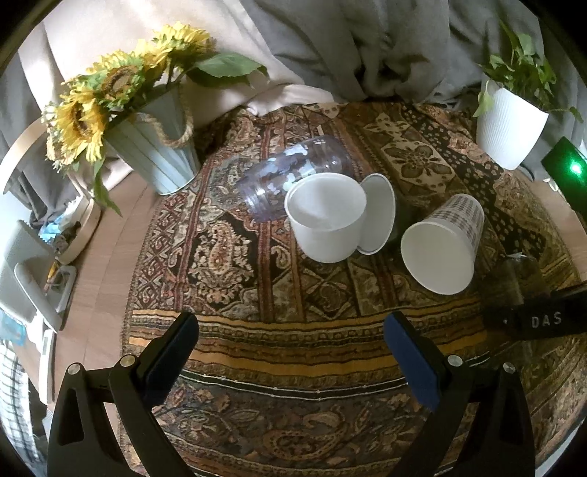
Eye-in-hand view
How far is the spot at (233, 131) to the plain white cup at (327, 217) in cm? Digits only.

35.7

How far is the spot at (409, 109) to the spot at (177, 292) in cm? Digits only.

52.8

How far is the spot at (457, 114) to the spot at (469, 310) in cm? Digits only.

41.6

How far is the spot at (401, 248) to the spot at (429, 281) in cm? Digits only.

4.3

